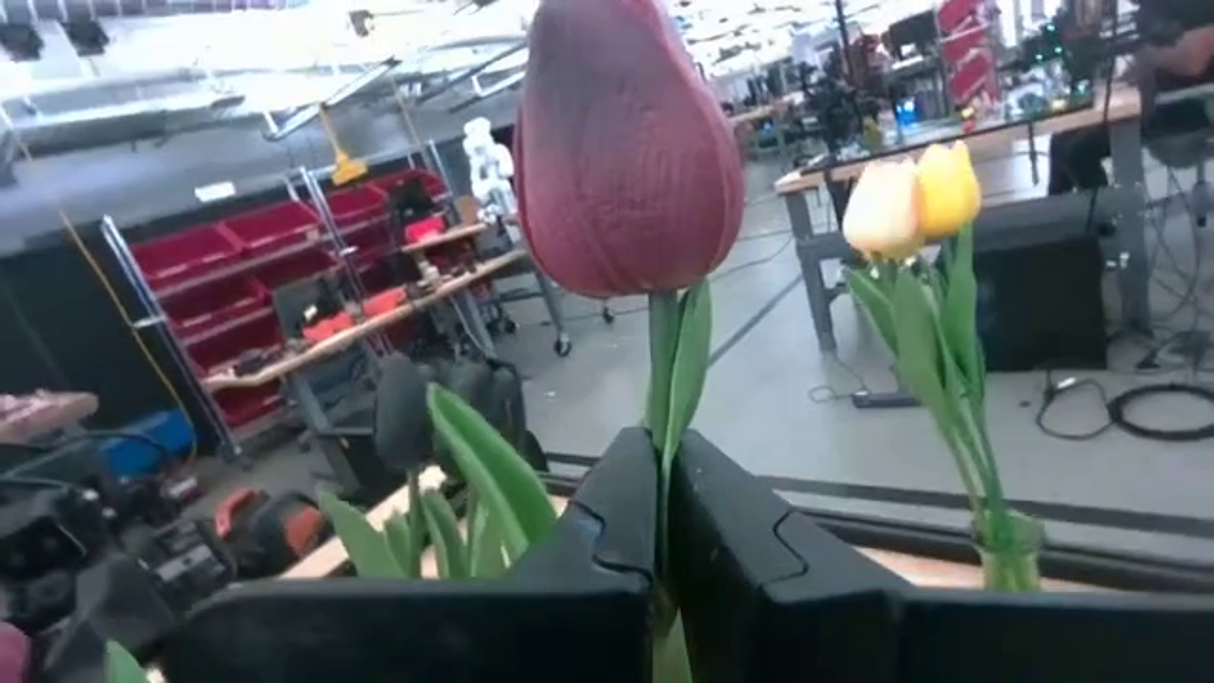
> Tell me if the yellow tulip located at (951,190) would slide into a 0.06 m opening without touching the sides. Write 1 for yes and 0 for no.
1
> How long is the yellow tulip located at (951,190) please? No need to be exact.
0.04 m
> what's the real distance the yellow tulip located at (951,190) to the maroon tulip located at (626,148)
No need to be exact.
0.29 m
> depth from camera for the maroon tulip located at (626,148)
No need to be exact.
0.08 m
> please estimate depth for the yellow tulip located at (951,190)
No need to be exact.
0.31 m
